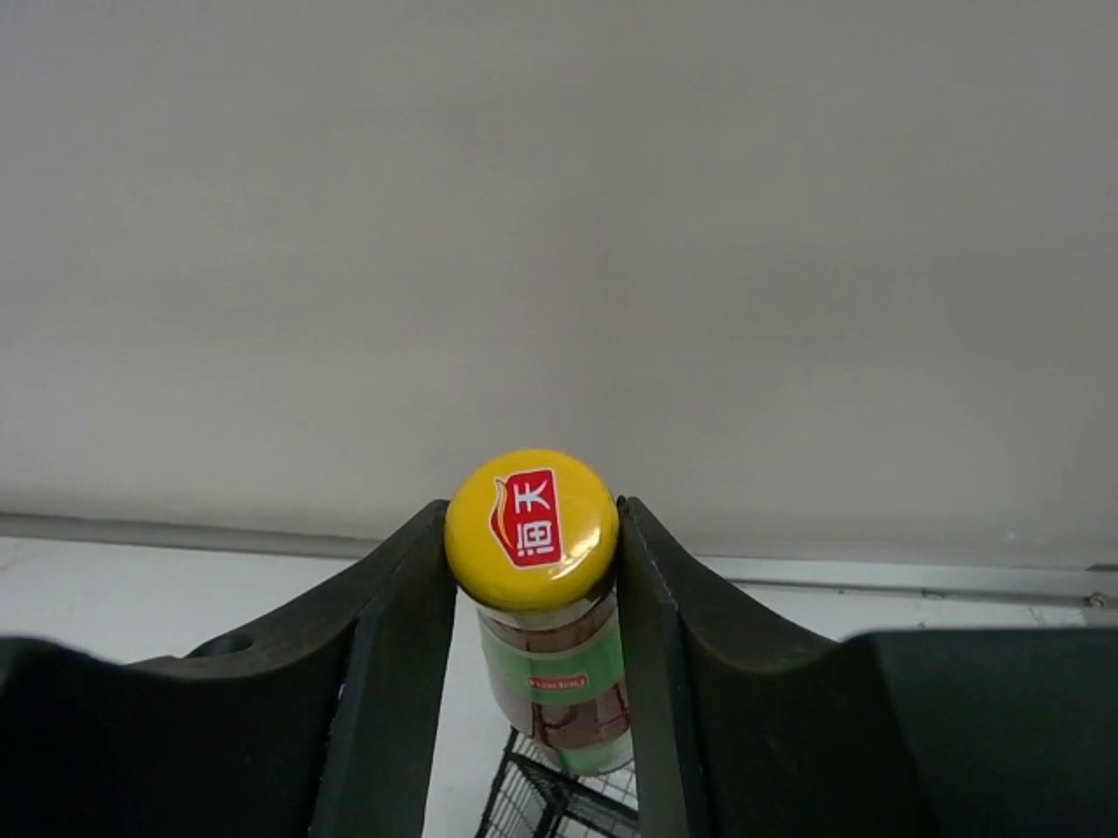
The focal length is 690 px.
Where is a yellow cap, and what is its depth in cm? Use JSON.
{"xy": [533, 515], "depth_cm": 13.2}
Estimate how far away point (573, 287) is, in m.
0.355
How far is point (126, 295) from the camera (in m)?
0.395
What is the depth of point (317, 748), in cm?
6.3
